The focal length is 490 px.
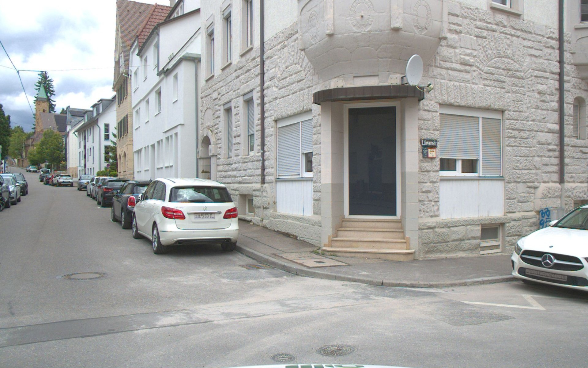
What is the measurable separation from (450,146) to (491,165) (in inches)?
55.9

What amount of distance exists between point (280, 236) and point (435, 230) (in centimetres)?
392

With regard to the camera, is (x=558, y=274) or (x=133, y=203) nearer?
(x=558, y=274)

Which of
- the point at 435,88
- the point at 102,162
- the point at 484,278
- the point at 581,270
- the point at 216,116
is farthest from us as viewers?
the point at 102,162

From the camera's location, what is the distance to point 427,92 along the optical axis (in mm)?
9643

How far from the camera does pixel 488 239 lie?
11.6m

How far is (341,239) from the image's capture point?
1046cm

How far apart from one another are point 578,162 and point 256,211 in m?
9.03

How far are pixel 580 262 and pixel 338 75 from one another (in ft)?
18.4

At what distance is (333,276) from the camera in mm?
8174

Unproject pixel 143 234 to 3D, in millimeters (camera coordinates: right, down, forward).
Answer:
(-3807, 1239, 12147)

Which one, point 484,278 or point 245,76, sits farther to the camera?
point 245,76

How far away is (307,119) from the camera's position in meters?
12.1

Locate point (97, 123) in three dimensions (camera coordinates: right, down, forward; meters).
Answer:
(-27.30, -7.42, 67.00)

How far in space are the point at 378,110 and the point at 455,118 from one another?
5.89 feet

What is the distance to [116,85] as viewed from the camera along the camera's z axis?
52405mm

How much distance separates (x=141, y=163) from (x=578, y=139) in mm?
30295

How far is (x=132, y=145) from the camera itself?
4379 centimetres

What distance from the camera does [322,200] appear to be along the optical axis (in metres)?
11.2

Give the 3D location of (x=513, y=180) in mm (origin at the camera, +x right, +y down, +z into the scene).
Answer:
(5164, -21, 11907)

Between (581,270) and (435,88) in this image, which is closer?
(581,270)

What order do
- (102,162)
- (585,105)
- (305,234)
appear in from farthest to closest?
(102,162) > (585,105) > (305,234)

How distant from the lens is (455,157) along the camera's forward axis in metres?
11.1
